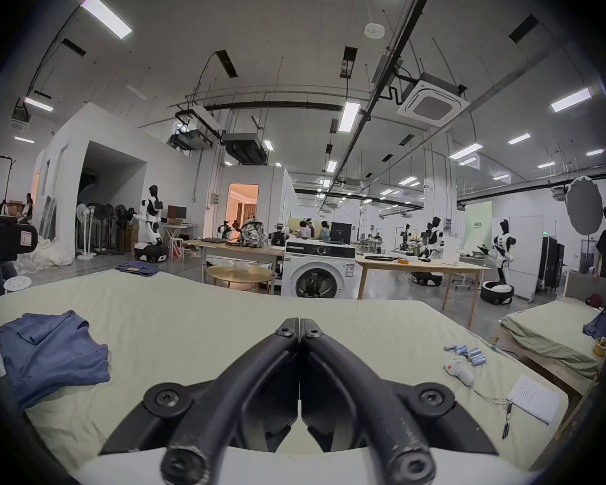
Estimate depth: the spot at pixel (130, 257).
approximately 2.97 m
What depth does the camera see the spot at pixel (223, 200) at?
approximately 6.42 m
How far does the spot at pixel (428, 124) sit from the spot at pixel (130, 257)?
approximately 9.77 m
